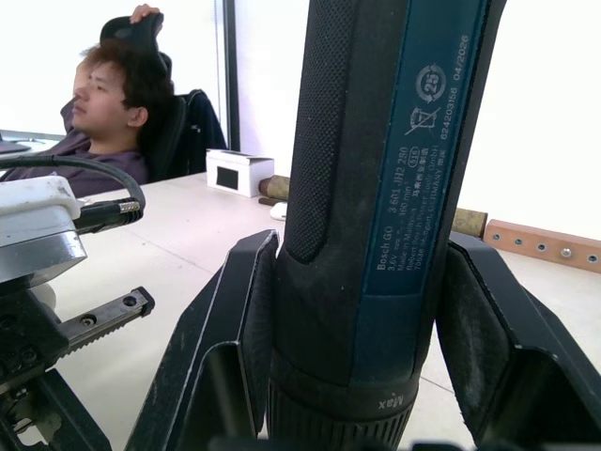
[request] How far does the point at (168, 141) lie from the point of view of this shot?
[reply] 93.8 centimetres
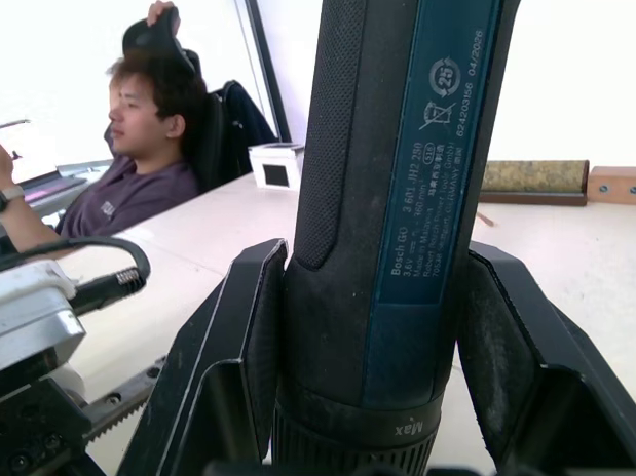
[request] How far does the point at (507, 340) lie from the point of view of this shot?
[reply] 6.5 centimetres
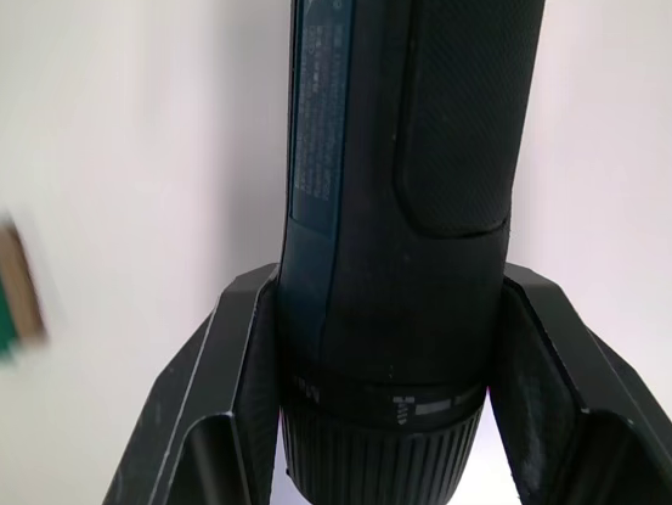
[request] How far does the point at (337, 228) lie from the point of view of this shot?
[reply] 6.7 centimetres
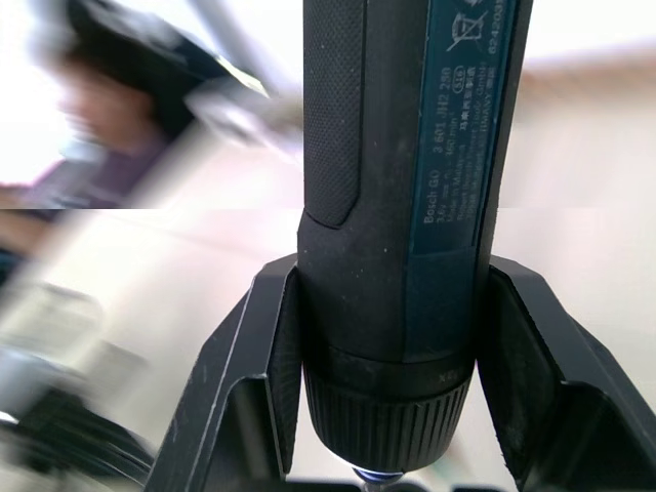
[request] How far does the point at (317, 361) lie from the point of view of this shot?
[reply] 8.1 centimetres
